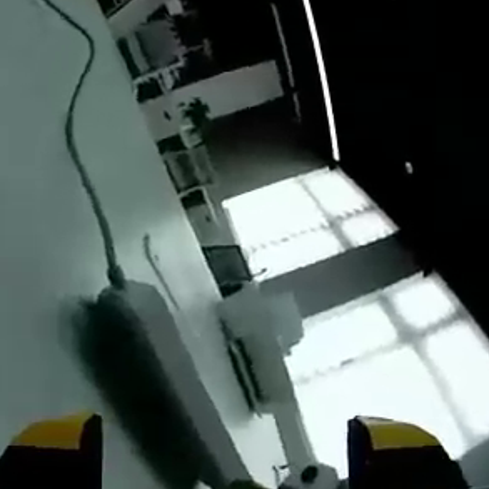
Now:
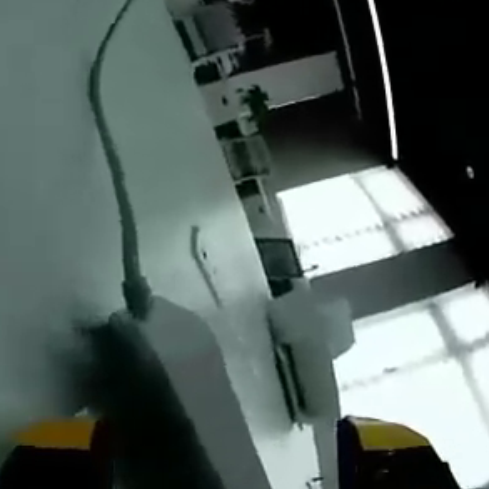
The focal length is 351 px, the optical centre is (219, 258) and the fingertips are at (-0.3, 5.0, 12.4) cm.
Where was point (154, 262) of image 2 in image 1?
[122, 257]
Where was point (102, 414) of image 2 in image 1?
[92, 386]
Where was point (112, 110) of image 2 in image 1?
[84, 154]
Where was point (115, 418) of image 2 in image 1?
[105, 387]
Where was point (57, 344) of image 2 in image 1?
[47, 326]
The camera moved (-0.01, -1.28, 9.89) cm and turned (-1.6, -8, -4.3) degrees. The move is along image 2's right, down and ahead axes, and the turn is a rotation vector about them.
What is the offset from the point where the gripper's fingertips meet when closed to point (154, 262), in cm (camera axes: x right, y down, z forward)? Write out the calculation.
Same point in image 1: (122, 257)
Lens distortion: too large to triangulate
Depth by eye ≈ 26.7 cm
Right of the camera = (x − centre x) × depth ÷ focal length = (154 − 219) × 26.7 ÷ 351 = -4.9 cm
Down from the camera = (y − centre y) × depth ÷ focal length = (262 − 258) × 26.7 ÷ 351 = 0.3 cm
From the fingertips = (right, down, depth) − fingertips = (-4.9, 0.3, 26.7) − (-0.3, 5.0, 12.4) = (-4.6, -4.7, 14.3) cm
Would the fingertips close on that exact spot? no
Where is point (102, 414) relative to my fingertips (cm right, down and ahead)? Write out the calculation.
Same point in image 1: (92, 386)
Lens distortion: too large to triangulate
Depth by eye ≈ 14.8 cm
Right of the camera ≈ -5.6 cm
Down from the camera ≈ 7.4 cm
From the fingertips = (right, down, depth) − fingertips = (-5.6, 7.4, 14.8) − (-0.3, 5.0, 12.4) = (-5.3, 2.4, 2.4) cm
Would the fingertips close on that exact spot? no
